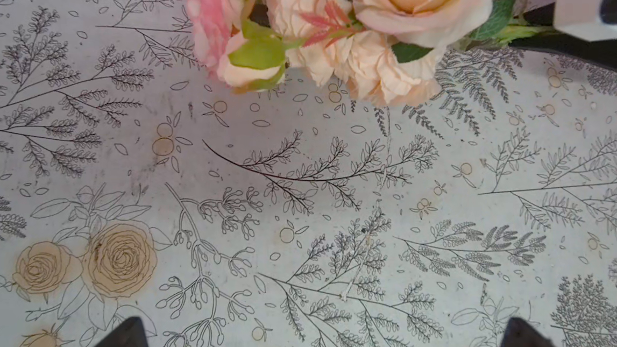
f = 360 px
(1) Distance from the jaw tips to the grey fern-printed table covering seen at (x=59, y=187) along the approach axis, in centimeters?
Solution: approx. 10.8 cm
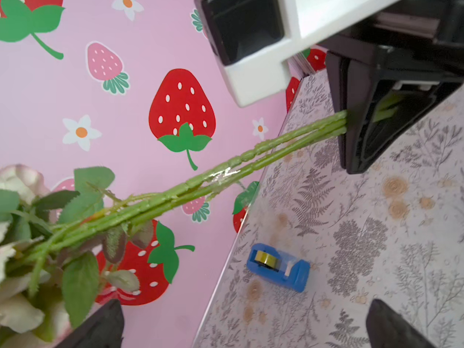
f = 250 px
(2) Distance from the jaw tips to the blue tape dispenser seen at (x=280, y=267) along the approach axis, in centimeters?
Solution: approx. 25.8 cm
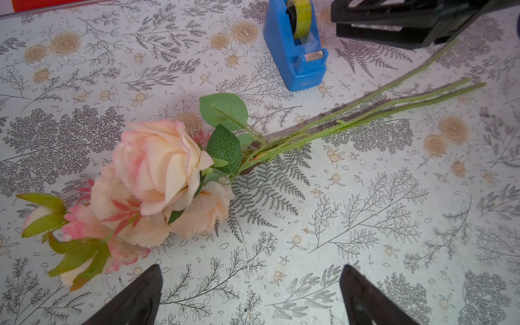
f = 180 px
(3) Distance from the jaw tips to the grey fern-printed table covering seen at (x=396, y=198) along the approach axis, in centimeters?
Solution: approx. 11.7 cm
